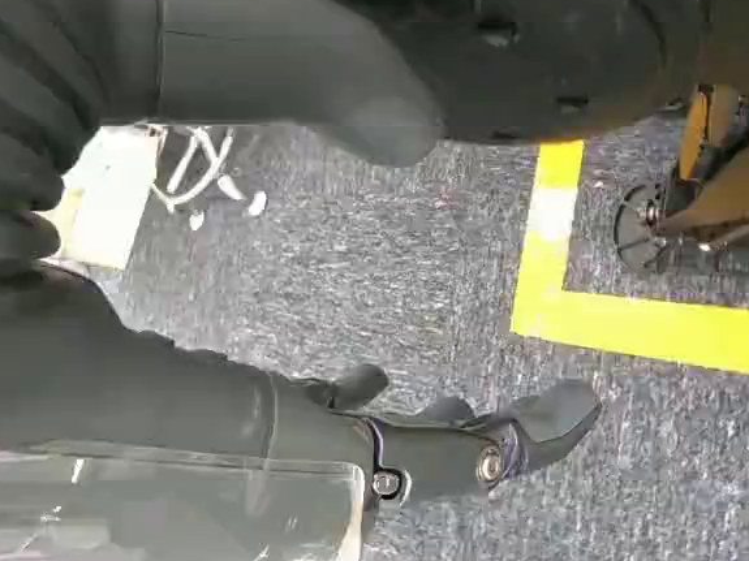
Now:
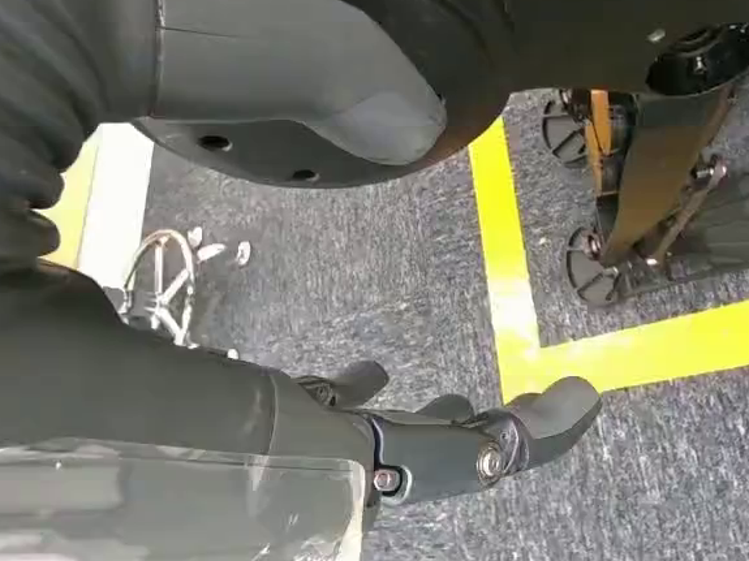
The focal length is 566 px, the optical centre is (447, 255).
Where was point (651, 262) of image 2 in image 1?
[704, 248]
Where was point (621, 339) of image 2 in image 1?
[645, 308]
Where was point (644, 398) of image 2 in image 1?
[646, 371]
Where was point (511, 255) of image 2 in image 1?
[562, 188]
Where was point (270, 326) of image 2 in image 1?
[302, 182]
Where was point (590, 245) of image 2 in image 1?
[648, 210]
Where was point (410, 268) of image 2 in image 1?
[456, 168]
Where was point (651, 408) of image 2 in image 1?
[651, 382]
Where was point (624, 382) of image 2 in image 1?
[633, 350]
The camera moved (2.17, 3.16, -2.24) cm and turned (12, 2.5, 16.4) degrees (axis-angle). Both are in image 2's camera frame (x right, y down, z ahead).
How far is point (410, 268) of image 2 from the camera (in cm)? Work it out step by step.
In image 1: (456, 168)
Lens distortion: small
Without the rotation = (456, 168) rotated by (-12, -2.5, -16.4) degrees = (424, 290)
Shift in y = 290 - 268 = 22 px
Pixels from centre = 290 - 255 = 35 px
Depth = (focal length × move down - pixels from centre × move ahead) / shift = (566 × 3.16 - 35 × (-2.24)) / 22 = (1788.56 - (-78.4)) / 22 = 1866.96 / 22 = 84.9 cm
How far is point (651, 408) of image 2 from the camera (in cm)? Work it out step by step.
In image 1: (651, 382)
Lens distortion: small
Without the rotation = (651, 382) rotated by (-12, -2.5, -16.4) degrees = (681, 445)
Shift in y = 445 - 408 = 37 px
Pixels from centre = 445 - 255 = 190 px
Depth = (focal length × move down - pixels from centre × move ahead) / shift = (566 × 3.16 - 190 × (-2.24)) / 37 = (1788.56 - (-425.6)) / 37 = 2214.16 / 37 = 59.8 cm
